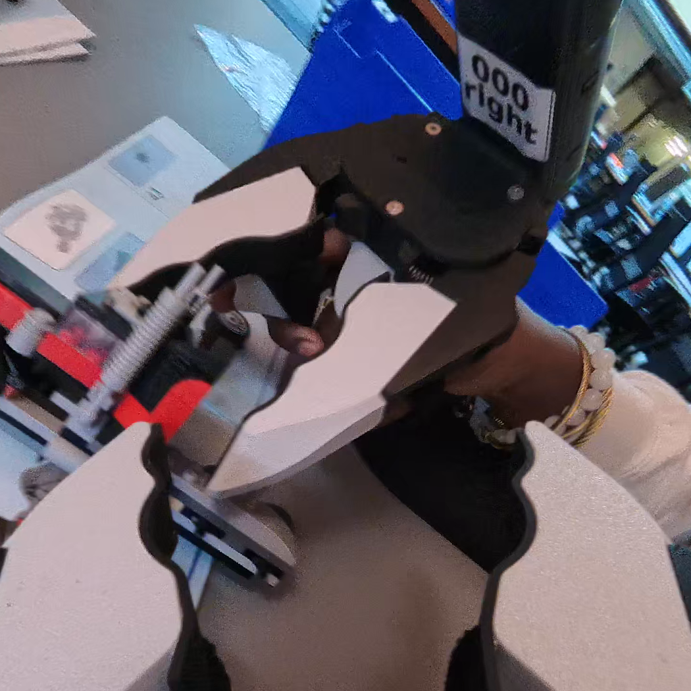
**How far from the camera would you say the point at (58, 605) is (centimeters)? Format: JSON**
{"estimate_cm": 6.9}

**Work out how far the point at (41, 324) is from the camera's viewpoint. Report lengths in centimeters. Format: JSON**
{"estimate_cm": 13.9}

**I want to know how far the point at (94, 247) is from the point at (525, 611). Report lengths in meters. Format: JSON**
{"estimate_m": 0.229}

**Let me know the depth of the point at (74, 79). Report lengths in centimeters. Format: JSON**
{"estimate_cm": 32.1}

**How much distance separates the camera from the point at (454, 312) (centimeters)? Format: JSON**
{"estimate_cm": 17.2}

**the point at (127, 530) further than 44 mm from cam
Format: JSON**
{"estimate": true}

